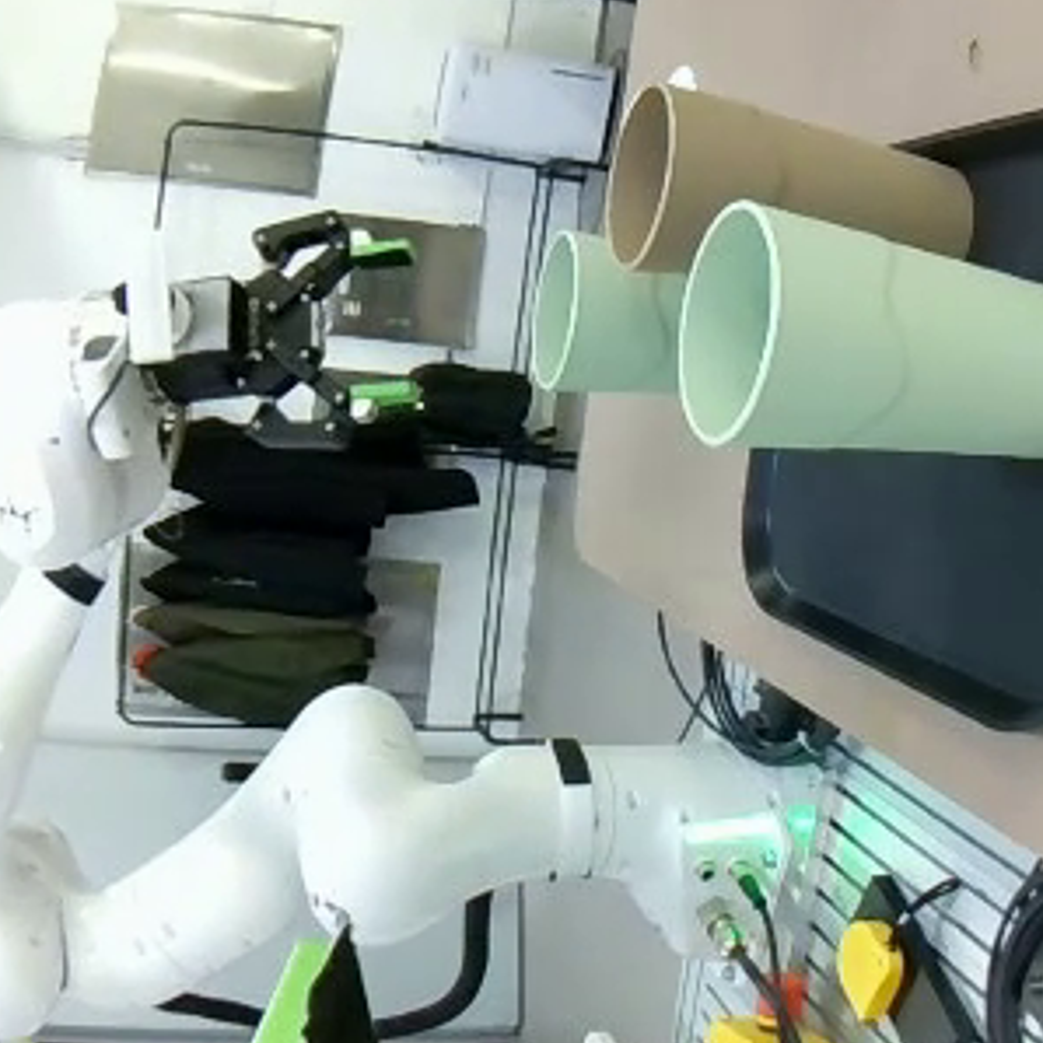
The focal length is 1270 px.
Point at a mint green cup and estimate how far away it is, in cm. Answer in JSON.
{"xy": [827, 337], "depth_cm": 40.9}
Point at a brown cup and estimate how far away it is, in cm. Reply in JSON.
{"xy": [694, 155], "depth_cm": 50.7}
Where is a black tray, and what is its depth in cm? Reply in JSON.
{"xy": [943, 568], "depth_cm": 59.4}
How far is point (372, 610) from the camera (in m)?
4.008
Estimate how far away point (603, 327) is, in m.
0.616
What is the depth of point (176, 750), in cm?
402.0
